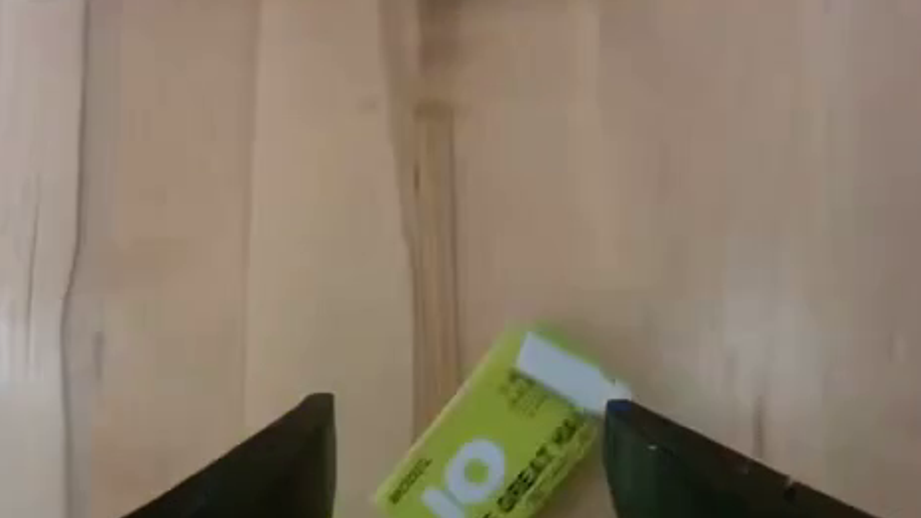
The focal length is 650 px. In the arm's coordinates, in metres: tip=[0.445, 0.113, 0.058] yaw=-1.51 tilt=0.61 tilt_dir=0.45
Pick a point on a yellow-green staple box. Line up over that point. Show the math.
Yellow-green staple box: pixel (493, 459)
Spot straight below the gripper: (498, 431)
Offset right in the image ≈ -0.001 m
Offset up in the image ≈ -0.006 m
Image right, in the arm's axes = (cos(yaw), sin(yaw)) = (cos(-1.51), sin(-1.51)) = (0.061, -0.998)
Image up, in the arm's axes = (-sin(yaw), cos(yaw)) = (0.998, 0.061)
Move = offset right × image right + offset up × image up = -0.001 × (0.061, -0.998) + (-0.006) × (0.998, 0.061) = (-0.006, 0.001) m
Target = tip + move = (0.445, 0.113) + (-0.006, 0.001) = (0.439, 0.114) m
Length of the move = √((-0.006)² + 0.001²) = 0.006 m
Lined up already (within 0.02 m)? 0.006 < 0.02, so yes
